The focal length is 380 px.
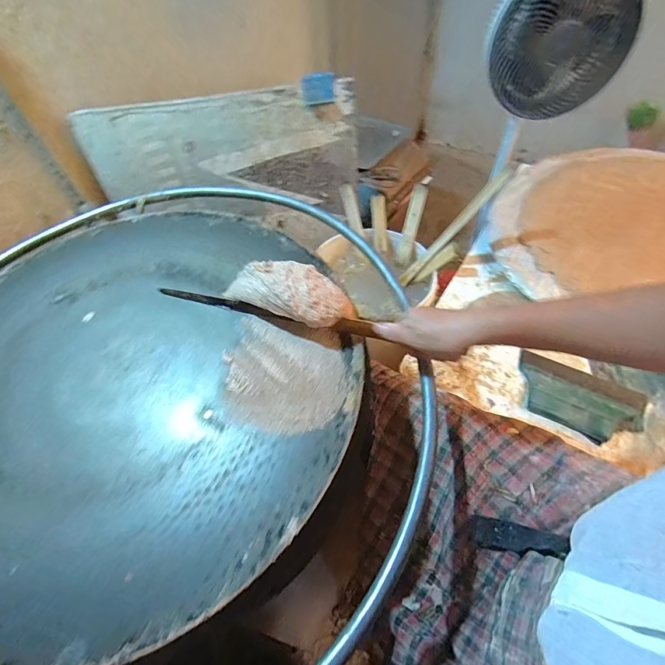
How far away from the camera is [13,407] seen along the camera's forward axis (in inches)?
19.03

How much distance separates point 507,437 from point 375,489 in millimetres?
206

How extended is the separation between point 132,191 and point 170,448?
2.285ft

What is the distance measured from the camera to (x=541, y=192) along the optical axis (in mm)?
923

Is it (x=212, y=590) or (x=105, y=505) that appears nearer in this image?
(x=212, y=590)

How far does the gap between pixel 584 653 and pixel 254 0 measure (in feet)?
4.701

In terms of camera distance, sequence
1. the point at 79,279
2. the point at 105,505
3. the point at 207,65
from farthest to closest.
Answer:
the point at 207,65 → the point at 79,279 → the point at 105,505

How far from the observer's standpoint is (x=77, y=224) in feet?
2.430

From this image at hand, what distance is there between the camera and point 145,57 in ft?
2.858

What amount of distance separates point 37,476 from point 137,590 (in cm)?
18.5

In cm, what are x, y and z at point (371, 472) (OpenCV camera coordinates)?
(5.9, 21.3, 57.7)

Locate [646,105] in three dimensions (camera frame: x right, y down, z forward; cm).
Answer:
(137.2, -99.0, 164.9)

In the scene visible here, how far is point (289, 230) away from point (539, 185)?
25.58 inches

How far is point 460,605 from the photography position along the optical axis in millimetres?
454

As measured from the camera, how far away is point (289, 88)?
0.813 m

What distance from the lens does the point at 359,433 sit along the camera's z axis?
36.34 inches

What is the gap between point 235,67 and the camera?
1.076 meters

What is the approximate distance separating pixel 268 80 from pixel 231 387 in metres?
1.122

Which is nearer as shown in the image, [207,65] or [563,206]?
[563,206]

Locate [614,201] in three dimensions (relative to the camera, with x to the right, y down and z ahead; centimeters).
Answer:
(66.2, -30.7, 88.6)

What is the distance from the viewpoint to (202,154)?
869mm

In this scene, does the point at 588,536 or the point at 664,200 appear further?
the point at 664,200

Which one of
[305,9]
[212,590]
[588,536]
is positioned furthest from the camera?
[305,9]
